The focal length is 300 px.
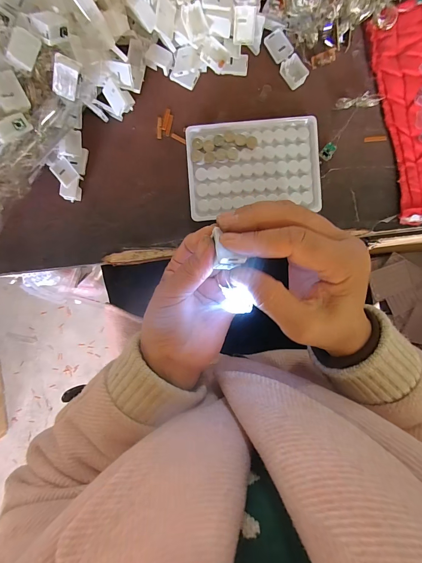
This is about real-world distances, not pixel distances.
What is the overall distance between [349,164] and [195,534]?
33.1 cm

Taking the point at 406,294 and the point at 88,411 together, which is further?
the point at 406,294

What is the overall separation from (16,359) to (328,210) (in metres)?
1.165

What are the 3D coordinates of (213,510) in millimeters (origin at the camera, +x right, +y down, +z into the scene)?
(1, 133, 172)

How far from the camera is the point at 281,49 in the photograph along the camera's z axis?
0.295m

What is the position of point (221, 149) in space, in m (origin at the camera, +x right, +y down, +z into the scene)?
(0.011, -0.131, 0.295)

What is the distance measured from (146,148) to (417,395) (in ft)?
1.105

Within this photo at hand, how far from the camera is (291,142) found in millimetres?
298

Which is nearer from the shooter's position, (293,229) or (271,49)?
(293,229)

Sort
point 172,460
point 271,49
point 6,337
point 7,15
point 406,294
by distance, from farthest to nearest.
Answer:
point 6,337 > point 406,294 > point 271,49 > point 7,15 > point 172,460

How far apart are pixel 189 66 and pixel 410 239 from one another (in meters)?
0.449

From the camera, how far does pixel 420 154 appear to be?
0.297 meters

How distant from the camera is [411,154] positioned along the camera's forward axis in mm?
297

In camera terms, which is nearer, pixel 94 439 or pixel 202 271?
pixel 202 271

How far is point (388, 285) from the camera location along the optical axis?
93.2 cm

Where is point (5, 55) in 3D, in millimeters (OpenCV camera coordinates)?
(-151, -166, 217)

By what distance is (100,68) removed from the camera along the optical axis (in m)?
0.270

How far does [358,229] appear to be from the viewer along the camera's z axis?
0.998ft

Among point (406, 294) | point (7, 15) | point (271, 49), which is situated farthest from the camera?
point (406, 294)

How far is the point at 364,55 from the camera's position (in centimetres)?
29.9

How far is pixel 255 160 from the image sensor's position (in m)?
0.298

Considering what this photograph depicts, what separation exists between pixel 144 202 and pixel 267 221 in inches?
6.64

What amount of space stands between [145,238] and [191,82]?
0.546 ft
